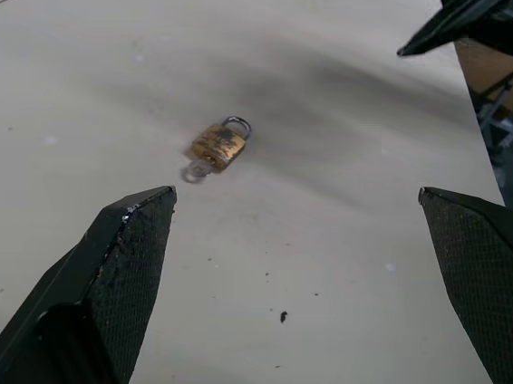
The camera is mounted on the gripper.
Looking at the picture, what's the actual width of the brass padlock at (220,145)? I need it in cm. roughly 2.5 centimetres
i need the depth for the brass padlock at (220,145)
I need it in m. roughly 0.203 metres
